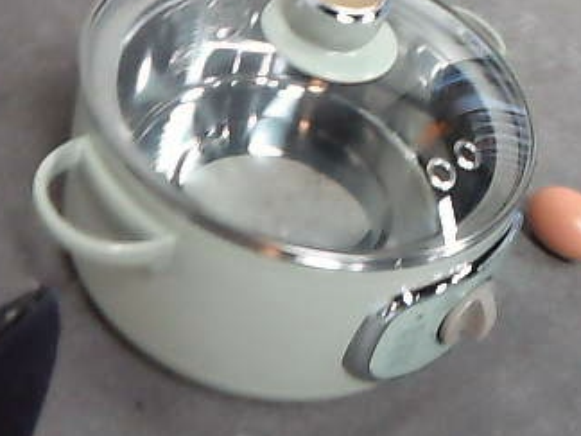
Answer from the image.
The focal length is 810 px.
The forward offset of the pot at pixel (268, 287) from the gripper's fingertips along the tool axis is 188mm.
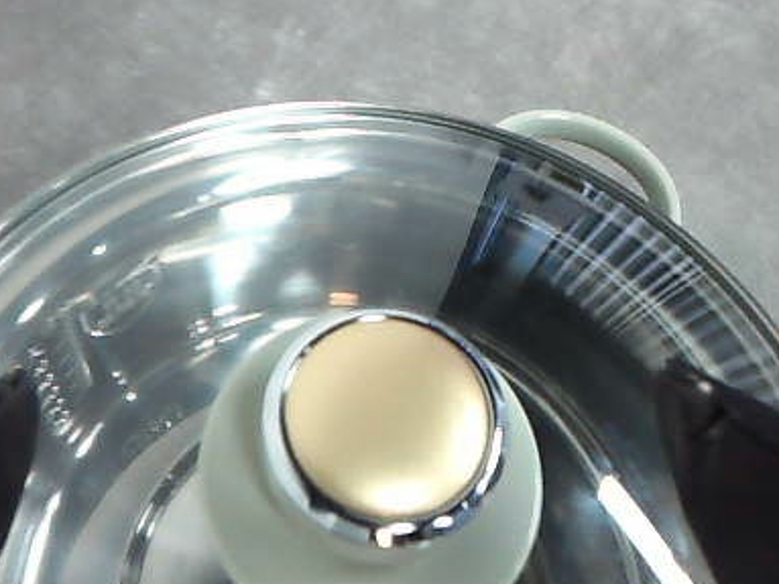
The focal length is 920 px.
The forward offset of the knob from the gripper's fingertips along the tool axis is 27mm.
